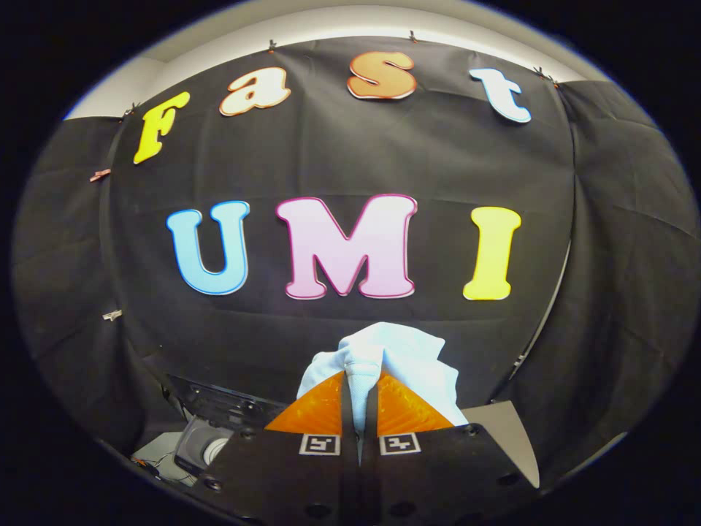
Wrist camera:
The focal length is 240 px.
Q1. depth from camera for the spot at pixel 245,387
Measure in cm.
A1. around 79.2 centimeters

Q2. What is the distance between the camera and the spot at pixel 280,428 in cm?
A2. around 7.3 centimeters

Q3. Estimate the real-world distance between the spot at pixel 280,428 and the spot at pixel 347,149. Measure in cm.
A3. around 64.7 centimeters

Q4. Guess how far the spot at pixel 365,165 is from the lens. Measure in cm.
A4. around 57.1 centimeters

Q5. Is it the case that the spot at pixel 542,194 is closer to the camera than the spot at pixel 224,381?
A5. yes

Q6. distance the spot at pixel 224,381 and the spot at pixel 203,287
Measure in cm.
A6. around 49.5 centimeters

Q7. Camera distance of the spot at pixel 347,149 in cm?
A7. around 56.4 centimeters

